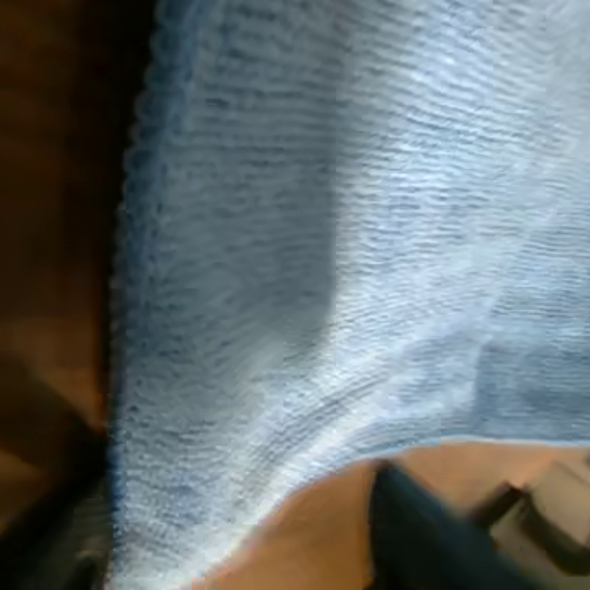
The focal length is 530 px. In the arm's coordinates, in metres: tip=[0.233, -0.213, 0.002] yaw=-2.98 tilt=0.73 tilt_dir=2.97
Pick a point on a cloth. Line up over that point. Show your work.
Cloth: pixel (436, 261)
Where the gripper would land: (197, 448)
Offset right in the image ~ 0.070 m
Offset up in the image ~ 0.013 m
Image right, in the arm's axes = (cos(yaw), sin(yaw)) = (cos(-2.98), sin(-2.98)) = (-0.987, -0.161)
Image up, in the arm's axes = (-sin(yaw), cos(yaw)) = (0.161, -0.987)
Move = offset right * image right + offset up * image up = 0.070 * (-0.987, -0.161) + 0.013 * (0.161, -0.987) = (-0.067, -0.024) m
Goal = tip + move = (0.233, -0.213) + (-0.067, -0.024) = (0.166, -0.237) m
Distance to move = sqrt((-0.067)**2 + (-0.024)**2) = 0.071 m
Lined up before the move (within 0.02 m)? 0.071 >= 0.02, so no
